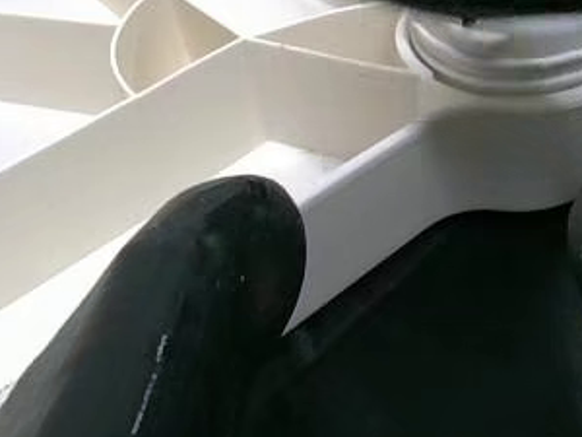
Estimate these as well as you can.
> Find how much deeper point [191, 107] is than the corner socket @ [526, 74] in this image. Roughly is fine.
26 millimeters
